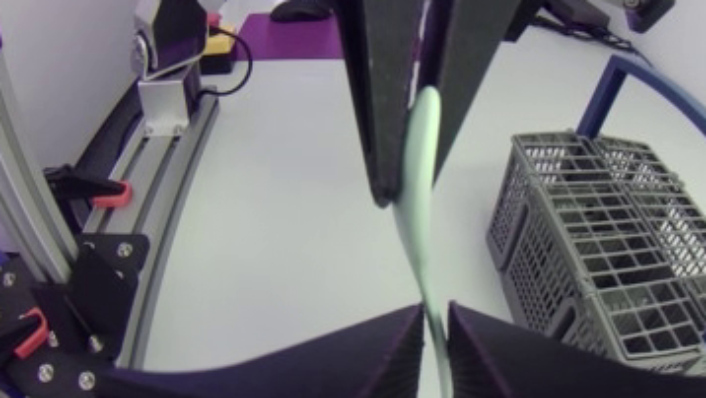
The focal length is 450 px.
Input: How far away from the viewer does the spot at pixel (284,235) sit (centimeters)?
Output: I'd say 42.8 cm.
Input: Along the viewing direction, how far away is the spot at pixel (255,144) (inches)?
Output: 21.2 in.
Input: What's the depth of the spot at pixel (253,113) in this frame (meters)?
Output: Roughly 0.592 m.
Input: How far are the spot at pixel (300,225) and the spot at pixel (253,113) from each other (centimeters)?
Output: I get 22.5 cm.
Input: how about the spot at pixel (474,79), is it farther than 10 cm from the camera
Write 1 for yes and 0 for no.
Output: 0
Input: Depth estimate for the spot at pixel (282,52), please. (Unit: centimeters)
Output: 74.1 cm or so.
